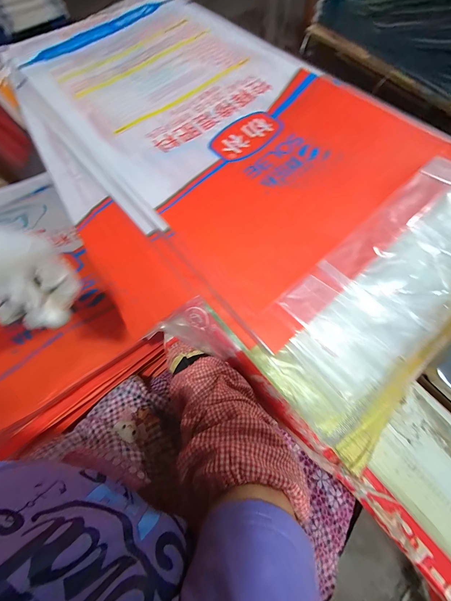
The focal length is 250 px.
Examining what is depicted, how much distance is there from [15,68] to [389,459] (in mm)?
1005

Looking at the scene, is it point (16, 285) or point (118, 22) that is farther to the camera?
point (118, 22)

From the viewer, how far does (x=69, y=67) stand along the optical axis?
1.740 ft

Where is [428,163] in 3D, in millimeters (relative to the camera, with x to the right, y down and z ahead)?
(324, -219, 370)

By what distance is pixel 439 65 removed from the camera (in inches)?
39.58

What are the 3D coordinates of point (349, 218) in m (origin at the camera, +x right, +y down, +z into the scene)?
(0.183, -0.121, 0.354)

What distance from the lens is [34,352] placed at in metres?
0.43

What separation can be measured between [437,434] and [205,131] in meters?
0.57

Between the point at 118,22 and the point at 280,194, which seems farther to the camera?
the point at 118,22

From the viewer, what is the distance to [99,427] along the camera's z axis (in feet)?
1.22

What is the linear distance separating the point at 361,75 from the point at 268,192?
4.722 feet

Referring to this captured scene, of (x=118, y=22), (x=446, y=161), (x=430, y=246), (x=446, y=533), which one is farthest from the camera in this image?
(x=118, y=22)

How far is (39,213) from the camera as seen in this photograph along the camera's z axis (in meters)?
0.73

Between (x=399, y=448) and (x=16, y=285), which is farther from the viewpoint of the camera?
(x=399, y=448)

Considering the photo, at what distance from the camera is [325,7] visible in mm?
1230

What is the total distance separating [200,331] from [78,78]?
1.971ft

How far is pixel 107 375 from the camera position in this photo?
17.42 inches

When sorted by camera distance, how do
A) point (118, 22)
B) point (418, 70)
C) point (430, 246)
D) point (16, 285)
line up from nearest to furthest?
point (16, 285), point (430, 246), point (118, 22), point (418, 70)

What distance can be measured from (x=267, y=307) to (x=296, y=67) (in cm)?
53.6

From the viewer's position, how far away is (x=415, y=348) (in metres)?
0.29

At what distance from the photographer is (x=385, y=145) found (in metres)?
0.39

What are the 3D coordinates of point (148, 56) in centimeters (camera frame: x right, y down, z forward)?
(-17.0, -54.5, 53.3)

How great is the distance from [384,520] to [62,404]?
44.7 centimetres
